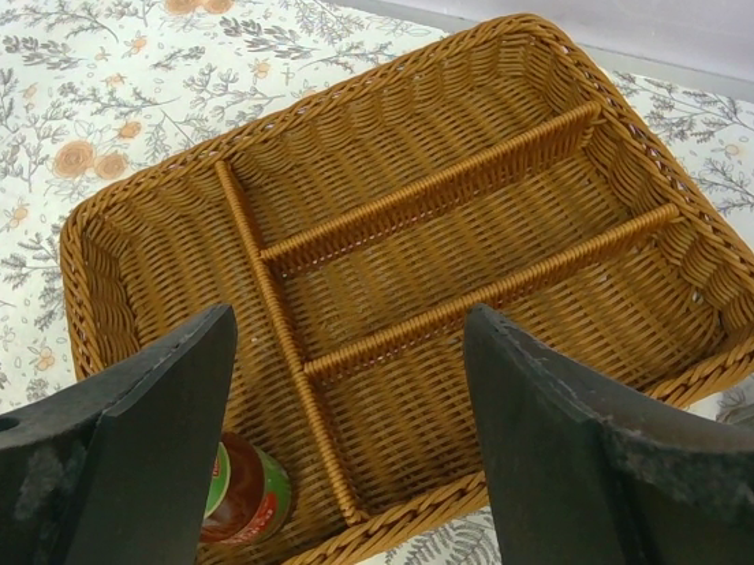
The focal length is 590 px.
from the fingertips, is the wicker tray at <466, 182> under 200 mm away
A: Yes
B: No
B: No
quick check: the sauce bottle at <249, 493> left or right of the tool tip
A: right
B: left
B: left
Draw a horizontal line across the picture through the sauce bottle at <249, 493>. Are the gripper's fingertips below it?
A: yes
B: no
B: no
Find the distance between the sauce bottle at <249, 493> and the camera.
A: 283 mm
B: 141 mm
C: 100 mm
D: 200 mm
A: 283 mm
